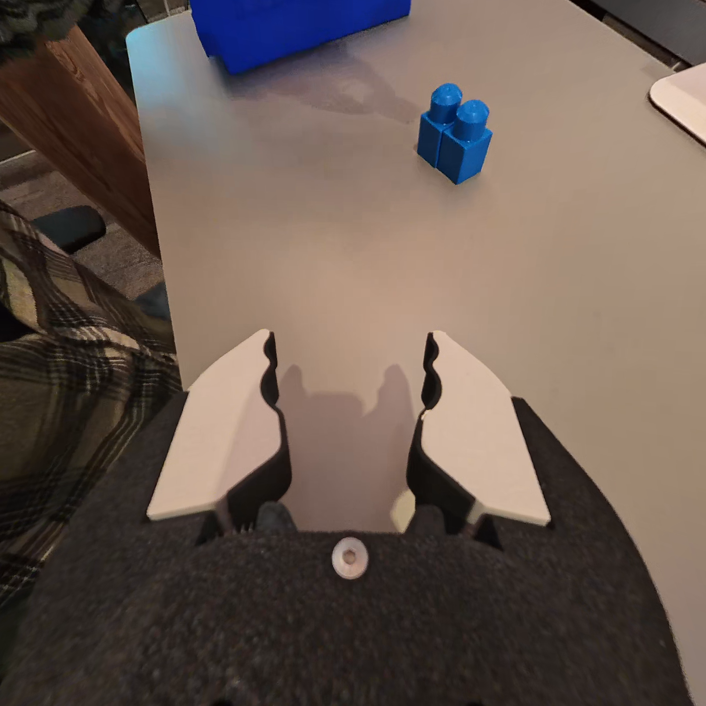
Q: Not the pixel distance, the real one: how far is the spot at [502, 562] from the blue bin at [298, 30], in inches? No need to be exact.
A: 23 in.
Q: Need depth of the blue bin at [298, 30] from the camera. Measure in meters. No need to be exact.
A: 0.39 m.
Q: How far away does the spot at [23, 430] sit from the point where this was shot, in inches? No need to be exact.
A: 7 in.
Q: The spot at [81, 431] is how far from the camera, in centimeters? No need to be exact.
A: 22 cm.
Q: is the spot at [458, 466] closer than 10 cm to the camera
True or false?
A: True.
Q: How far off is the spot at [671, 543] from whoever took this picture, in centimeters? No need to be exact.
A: 18 cm.
